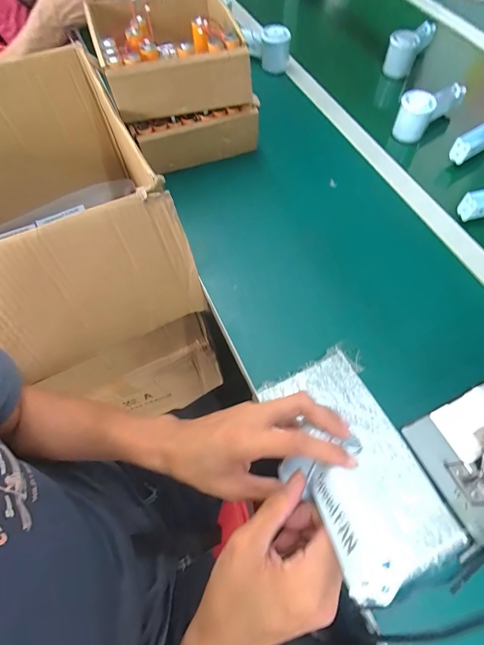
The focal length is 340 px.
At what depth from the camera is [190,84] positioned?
474 millimetres

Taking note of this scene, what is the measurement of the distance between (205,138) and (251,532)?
1.750ft

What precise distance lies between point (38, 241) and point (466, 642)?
2.609 ft

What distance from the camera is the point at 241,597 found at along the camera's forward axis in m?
0.219

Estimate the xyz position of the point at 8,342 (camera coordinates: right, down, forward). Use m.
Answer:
(-0.279, 0.025, 0.421)

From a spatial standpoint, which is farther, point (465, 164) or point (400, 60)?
point (400, 60)

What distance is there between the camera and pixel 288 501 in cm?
24.9

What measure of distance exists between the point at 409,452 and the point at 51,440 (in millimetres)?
377

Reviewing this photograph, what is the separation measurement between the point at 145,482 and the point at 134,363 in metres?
0.303

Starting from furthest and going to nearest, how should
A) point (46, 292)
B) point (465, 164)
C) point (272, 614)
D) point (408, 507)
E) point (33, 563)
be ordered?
point (465, 164), point (46, 292), point (408, 507), point (33, 563), point (272, 614)

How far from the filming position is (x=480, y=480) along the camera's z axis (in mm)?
275

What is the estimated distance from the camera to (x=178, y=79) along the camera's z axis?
18.26 inches

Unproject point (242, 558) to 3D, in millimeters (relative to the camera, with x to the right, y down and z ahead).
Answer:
(1, 166, 233)

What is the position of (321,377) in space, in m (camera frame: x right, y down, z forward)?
(0.095, 0.066, 0.398)

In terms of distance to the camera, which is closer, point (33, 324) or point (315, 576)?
point (315, 576)

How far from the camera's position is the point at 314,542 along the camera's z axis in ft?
0.726

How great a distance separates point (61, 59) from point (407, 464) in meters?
0.752

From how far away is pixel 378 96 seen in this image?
2.459 ft

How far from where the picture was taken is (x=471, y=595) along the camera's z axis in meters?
0.495

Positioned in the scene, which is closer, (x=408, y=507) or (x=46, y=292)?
(x=408, y=507)

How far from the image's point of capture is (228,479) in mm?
281

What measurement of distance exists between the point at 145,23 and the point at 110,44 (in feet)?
0.184

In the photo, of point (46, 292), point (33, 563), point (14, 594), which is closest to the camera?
point (14, 594)
